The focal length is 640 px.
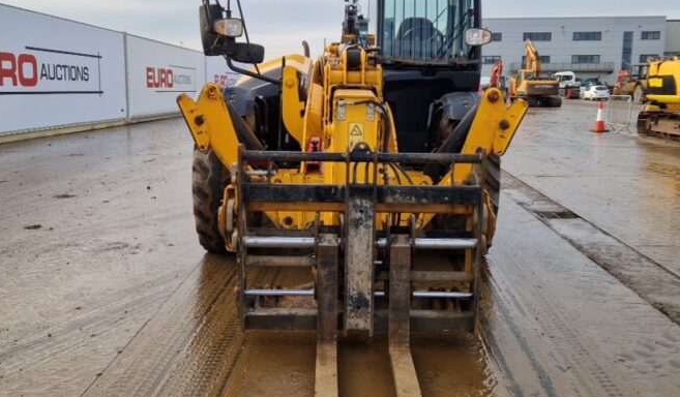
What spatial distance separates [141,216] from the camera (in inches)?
298

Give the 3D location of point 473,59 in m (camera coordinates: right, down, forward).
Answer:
(1.37, -1.43, 6.50)

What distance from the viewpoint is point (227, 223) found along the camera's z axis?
404cm

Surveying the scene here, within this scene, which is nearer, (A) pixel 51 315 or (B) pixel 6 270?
(A) pixel 51 315

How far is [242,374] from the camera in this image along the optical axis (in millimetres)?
3600

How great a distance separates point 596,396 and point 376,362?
1212 mm

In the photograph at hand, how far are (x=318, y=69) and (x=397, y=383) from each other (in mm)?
3356

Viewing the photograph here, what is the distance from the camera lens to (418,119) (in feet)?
21.5

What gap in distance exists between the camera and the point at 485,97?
4.55m

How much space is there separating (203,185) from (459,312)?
111 inches

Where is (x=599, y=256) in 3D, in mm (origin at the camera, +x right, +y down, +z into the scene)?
(2495, 561, 6072)

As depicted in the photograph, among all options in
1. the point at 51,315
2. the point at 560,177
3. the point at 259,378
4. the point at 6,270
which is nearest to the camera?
the point at 259,378

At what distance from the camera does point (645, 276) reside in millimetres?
5485

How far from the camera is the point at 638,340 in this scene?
414 cm

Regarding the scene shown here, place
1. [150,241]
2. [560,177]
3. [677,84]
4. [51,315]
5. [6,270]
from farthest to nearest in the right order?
[677,84] → [560,177] → [150,241] → [6,270] → [51,315]

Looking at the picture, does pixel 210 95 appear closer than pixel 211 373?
No

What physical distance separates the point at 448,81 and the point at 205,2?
9.36 ft

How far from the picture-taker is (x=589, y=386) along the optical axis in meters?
3.51

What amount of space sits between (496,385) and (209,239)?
318 cm

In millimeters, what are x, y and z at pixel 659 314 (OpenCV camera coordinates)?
(2328, 847, 4598)

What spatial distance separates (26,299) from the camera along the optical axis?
15.8ft

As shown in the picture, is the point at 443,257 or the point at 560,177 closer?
the point at 443,257

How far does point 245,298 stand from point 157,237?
10.3ft
